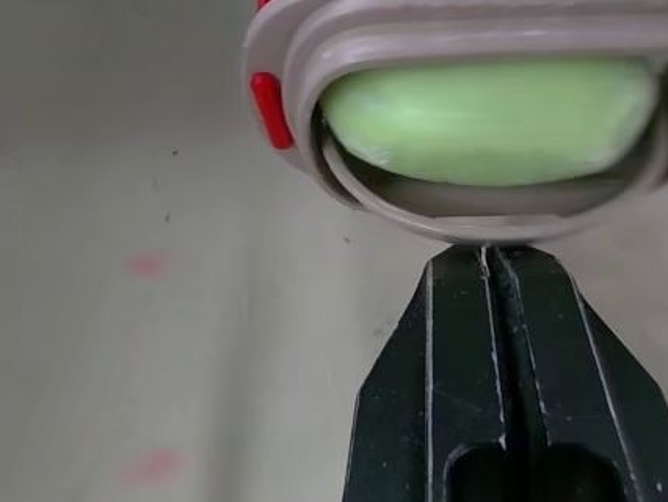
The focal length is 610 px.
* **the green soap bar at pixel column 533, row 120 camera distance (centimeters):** 7
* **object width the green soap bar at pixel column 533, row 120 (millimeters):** 15
